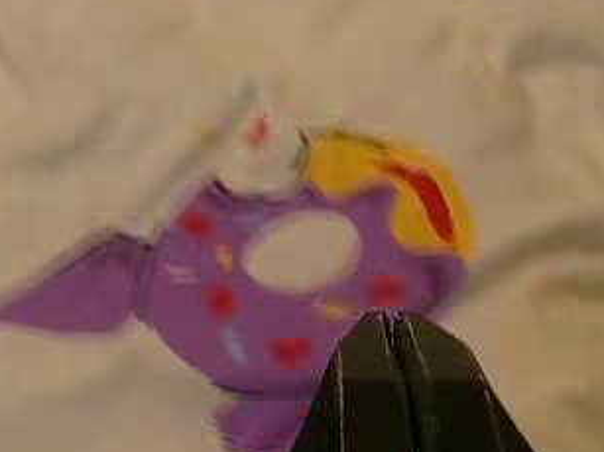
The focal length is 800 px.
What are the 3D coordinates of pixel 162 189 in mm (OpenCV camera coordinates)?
(-42, -11, 251)

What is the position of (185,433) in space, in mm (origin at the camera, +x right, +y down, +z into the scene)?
(-28, 52, 200)

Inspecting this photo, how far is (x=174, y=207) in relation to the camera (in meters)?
0.246

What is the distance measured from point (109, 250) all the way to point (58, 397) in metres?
0.047

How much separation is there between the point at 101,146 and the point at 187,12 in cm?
6.9

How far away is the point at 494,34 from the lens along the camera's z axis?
270 millimetres

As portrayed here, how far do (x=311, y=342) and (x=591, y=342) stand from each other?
73mm

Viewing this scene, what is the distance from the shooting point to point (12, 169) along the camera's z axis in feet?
0.919

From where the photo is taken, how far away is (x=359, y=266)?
0.706ft

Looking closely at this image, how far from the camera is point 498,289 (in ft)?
0.684

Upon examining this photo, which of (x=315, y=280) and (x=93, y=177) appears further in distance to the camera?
(x=93, y=177)

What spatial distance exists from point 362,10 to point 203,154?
0.083 m

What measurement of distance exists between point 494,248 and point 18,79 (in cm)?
20.9

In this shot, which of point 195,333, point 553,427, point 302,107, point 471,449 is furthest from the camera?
point 302,107

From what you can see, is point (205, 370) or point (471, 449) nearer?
point (471, 449)

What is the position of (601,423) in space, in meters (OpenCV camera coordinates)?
(0.074, 0.049, 0.193)

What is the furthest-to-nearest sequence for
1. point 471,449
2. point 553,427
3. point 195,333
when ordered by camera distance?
point 195,333 > point 553,427 > point 471,449

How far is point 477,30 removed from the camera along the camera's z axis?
0.895ft

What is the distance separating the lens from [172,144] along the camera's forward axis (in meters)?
0.263

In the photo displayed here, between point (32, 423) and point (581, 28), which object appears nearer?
point (32, 423)

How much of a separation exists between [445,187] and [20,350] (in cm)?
13.0

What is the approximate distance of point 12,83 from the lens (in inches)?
12.83

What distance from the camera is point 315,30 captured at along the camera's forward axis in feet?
0.935
